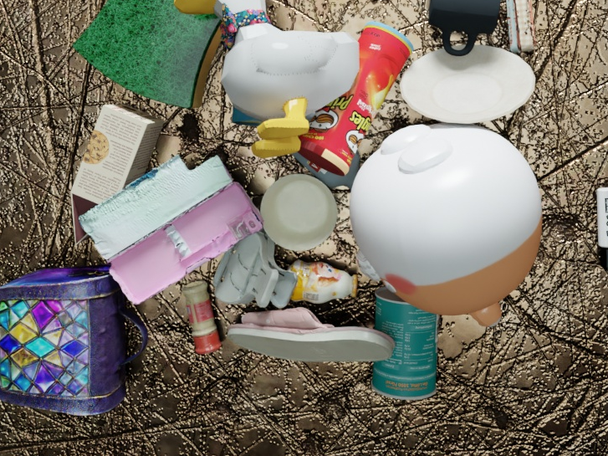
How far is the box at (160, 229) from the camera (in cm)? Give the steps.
Edge pixels: (109, 273), (244, 188)
Physical size: about 23.0 cm
Size in the image = sqrt((244 - 109)^2 + (273 - 188)^2) = 160 px
Focal length: about 770 px
Depth = focal length * physical size / size in the image = 770 * 23.0 / 160 = 110.7 cm
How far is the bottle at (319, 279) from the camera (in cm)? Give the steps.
Edge pixels: (295, 284), (357, 288)
Physical size: about 9.4 cm
Size in the image = sqrt((357 - 295)^2 + (288 - 284)^2) = 62 px
Depth = focal length * physical size / size in the image = 770 * 9.4 / 62 = 116.7 cm
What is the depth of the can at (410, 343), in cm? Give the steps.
Edge pixels: (392, 291), (388, 396)
Physical size: about 15.9 cm
Size in the image = sqrt((392 - 388)^2 + (396 - 291)^2) = 105 px
Depth = focal length * physical size / size in the image = 770 * 15.9 / 105 = 116.6 cm
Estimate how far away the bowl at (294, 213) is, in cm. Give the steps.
Edge pixels: (260, 212), (337, 212)
Physical size: about 11.8 cm
Size in the image = 337 - 260 = 77 px
Depth = focal length * physical size / size in the image = 770 * 11.8 / 77 = 118.0 cm
